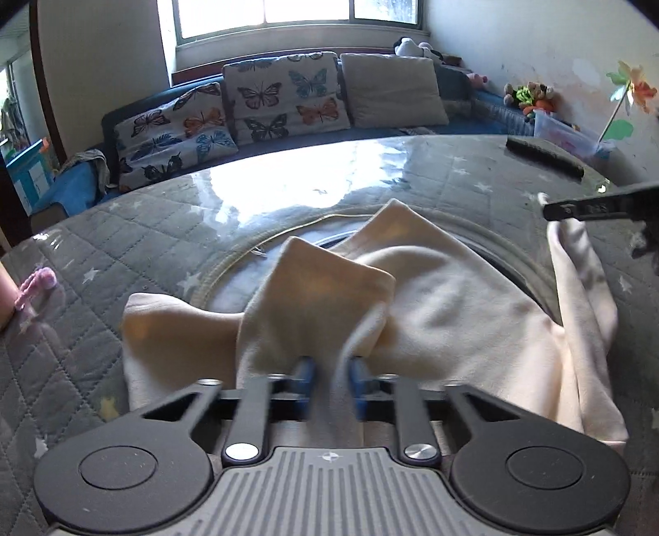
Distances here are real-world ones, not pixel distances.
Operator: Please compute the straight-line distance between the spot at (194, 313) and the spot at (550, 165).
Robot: 59 centimeters
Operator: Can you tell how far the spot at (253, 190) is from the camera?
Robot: 33 centimeters
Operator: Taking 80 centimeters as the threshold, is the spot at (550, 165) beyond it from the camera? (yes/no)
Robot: no
